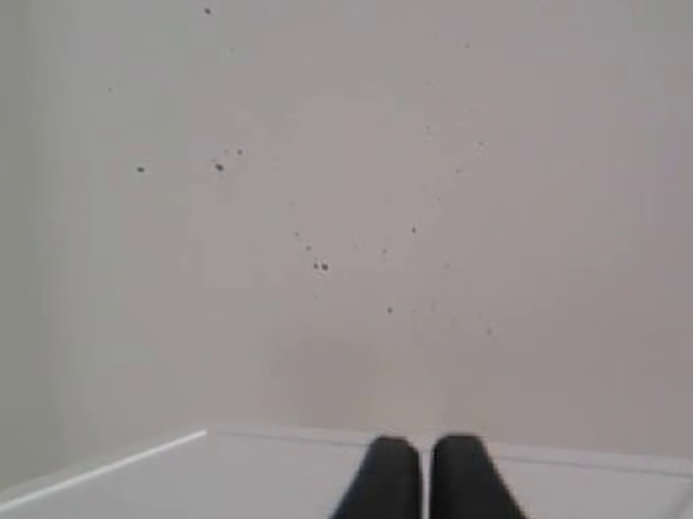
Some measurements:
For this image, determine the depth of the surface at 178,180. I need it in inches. Somewhere near 35.8 inches.
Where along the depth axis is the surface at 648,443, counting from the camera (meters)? Depth: 0.690 meters.
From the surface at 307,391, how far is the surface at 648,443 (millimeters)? I'd say 301 millimeters.
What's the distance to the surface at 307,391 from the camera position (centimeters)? About 85.5 centimeters.
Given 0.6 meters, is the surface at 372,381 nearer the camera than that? no
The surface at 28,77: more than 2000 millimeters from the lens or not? no
